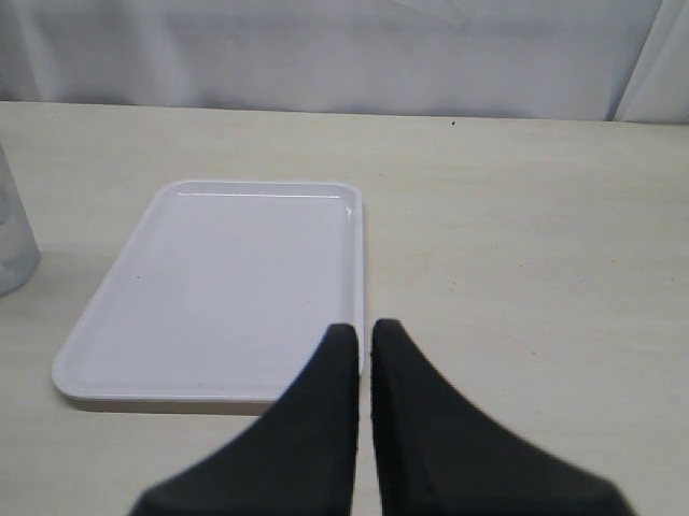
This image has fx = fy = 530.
**Question:** Any idea how far the tray seen at 215,280 is from the point at 519,255? A rough figure will do.
**Answer:** 0.26 meters.

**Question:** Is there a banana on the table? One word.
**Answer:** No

**Question:** dist the point at 124,424 to the point at 479,360? A rough figure will do.
**Answer:** 0.23 meters.

**Question:** Less than 0.2 meters from the camera: is that where the tray seen at 215,280 is?
**Answer:** Nope.

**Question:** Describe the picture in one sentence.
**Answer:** Dark gripper fingers reach over a light wooden table holding a white tray, with part of a clear object at the left edge and a pale curtain behind.

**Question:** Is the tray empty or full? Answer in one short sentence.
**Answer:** The tray is empty.

**Question:** Verify: the point at 479,360 has smaller depth from the camera than the point at 450,412.
**Answer:** Nope.

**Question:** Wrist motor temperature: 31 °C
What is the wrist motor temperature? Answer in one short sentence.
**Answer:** The wrist motor temperature is 31 °C.

